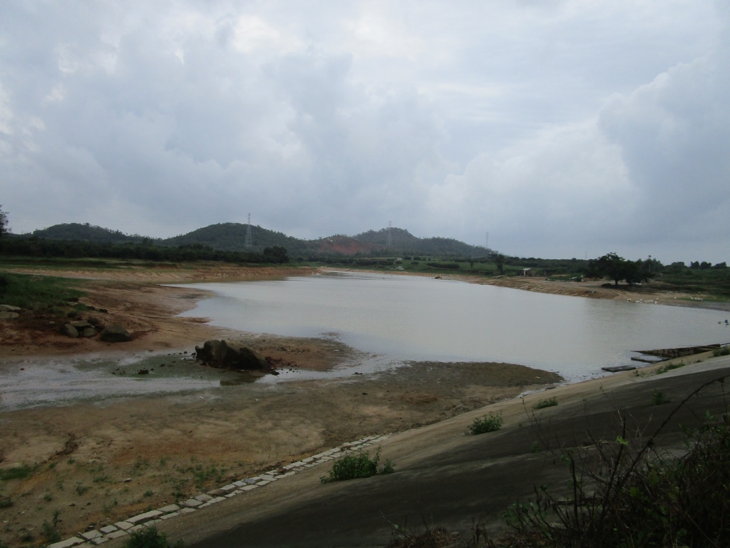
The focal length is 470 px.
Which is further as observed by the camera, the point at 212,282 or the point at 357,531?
the point at 212,282

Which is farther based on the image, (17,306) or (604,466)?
(17,306)

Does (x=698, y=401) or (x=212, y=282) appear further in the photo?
(x=212, y=282)

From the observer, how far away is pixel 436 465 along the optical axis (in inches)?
284

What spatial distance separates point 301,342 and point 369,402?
10.5m

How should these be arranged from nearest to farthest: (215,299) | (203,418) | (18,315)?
(203,418), (18,315), (215,299)

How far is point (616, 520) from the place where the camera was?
3139 mm

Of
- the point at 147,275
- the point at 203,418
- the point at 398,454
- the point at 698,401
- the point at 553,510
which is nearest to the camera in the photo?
the point at 553,510

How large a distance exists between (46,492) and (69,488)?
32 cm

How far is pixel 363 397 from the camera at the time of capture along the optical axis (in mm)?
14969

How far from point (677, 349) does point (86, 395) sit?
87.1 ft

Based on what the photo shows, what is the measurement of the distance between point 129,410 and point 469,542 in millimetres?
10759

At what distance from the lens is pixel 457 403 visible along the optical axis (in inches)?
592

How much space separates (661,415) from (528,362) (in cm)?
1616

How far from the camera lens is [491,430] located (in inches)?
373

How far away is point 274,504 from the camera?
6945mm

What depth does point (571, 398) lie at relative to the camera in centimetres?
1229

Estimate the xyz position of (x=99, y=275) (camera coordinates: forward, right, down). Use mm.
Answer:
(56812, -32241, 242)

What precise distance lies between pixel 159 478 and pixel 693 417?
8561 millimetres

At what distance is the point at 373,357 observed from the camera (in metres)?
22.2

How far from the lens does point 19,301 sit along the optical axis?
21.2 metres

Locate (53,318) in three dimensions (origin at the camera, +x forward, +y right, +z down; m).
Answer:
(20.55, -13.66, 1.94)

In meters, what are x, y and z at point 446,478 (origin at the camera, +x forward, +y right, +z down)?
(6.27, 1.10, 2.73)
